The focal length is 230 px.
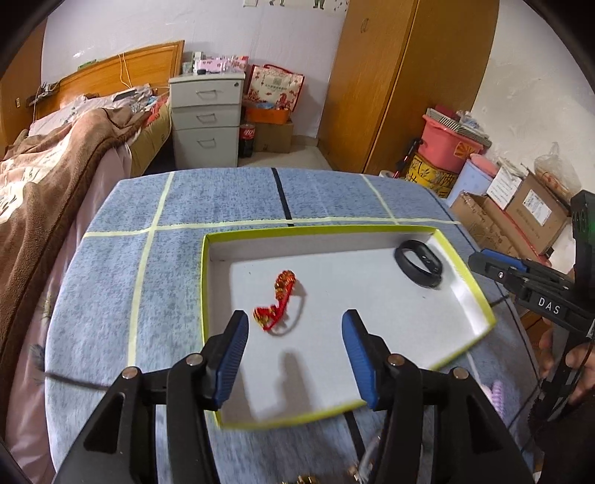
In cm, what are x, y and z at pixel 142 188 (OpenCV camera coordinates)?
(-21.2, -9.5, 25.9)

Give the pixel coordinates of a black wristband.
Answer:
(417, 262)

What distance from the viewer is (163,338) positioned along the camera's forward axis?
147 millimetres

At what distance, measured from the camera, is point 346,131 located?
115.8 centimetres

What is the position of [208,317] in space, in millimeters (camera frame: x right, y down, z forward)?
(-63, 44, 156)

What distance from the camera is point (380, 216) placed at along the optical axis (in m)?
0.30

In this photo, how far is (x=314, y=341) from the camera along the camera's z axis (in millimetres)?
170

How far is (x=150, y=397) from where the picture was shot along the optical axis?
0.198ft

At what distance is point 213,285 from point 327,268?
0.11m

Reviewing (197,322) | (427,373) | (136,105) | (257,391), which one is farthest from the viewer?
(136,105)

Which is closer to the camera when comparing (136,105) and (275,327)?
(275,327)

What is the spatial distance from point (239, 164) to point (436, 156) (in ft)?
3.66

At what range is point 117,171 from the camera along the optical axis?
1.618ft

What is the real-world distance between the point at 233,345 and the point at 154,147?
111.2 cm

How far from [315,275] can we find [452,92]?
1.23 meters

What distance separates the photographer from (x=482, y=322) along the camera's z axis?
18.6cm

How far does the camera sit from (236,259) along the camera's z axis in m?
0.21

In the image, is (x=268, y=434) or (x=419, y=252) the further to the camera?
(x=419, y=252)
